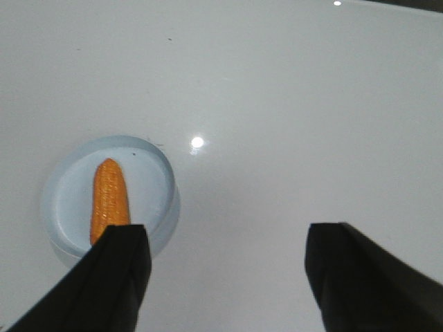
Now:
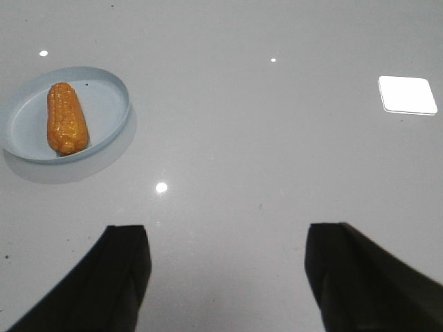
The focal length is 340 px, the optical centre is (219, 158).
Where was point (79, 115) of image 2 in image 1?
[124, 208]
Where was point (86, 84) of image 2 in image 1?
[134, 154]
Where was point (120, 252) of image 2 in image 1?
on the gripper
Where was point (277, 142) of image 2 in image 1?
hidden
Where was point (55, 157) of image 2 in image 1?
hidden
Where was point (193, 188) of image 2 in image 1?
[231, 313]
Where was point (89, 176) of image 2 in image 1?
hidden
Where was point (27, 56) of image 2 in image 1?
[75, 102]
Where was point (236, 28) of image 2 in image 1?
[300, 90]
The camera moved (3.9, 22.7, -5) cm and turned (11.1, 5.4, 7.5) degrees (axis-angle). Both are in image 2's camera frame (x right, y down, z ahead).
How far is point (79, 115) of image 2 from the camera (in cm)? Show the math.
In image 1: (124, 208)
Lens distortion: small
Corrected for the turn = (124, 208) rotated by (-11.1, -5.4, -7.5) degrees = (95, 296)
Shift in y = 296 - 115 = 181 px
Pixels from centre = 296 - 158 = 138 px
Depth = (focal length * move down - pixels from centre * move ahead) / shift = (340 * 22.7 - 138 * (-5)) / 181 = (7718 - (-690)) / 181 = 8408 / 181 = 46.5 cm
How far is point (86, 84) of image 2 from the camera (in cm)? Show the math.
In image 1: (134, 154)
Lens distortion: small
Corrected for the turn = (134, 154) rotated by (-11.1, -5.4, -7.5) degrees = (102, 235)
Shift in y = 235 - 84 = 151 px
Pixels from centre = 235 - 158 = 77 px
Depth = (focal length * move down - pixels from centre * move ahead) / shift = (340 * 22.7 - 77 * (-5)) / 151 = (7718 - (-385)) / 151 = 8103 / 151 = 53.7 cm
